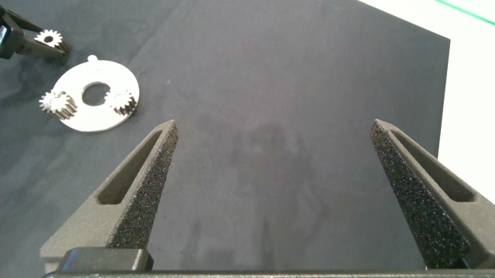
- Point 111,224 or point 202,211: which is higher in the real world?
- The one that's higher is point 111,224.
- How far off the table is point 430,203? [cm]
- Measured up from the table, point 430,203 is at 33.7cm.
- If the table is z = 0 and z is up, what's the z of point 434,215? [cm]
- Point 434,215 is 33.8cm above the table.
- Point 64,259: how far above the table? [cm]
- Measured up from the table, point 64,259 is at 34.0cm.
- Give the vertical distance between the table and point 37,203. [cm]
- Point 37,203 is 0.0cm above the table.
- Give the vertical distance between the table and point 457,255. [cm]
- Point 457,255 is 34.3cm above the table.
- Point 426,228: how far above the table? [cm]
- Point 426,228 is 33.2cm above the table.
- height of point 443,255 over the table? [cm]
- Relative to the table, the height of point 443,255 is 33.8cm.
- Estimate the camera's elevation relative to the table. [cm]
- The lens's height over the table is 41.4cm.
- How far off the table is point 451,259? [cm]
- Relative to the table, the height of point 451,259 is 34.0cm.
